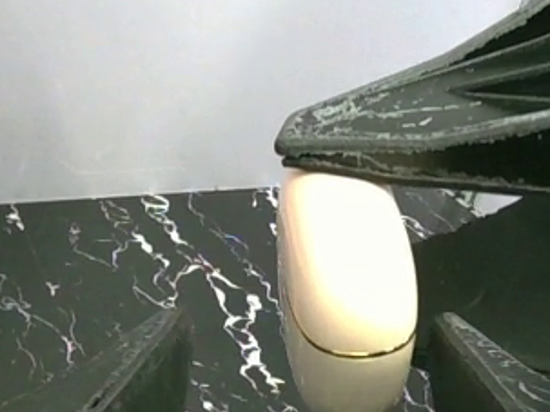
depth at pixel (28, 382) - 46.4 centimeters
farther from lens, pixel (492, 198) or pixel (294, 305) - pixel (492, 198)
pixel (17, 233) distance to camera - 60.8 centimeters
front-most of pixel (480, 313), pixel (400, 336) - pixel (400, 336)
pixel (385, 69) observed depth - 78.5 centimeters
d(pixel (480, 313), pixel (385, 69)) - 65.1 centimeters
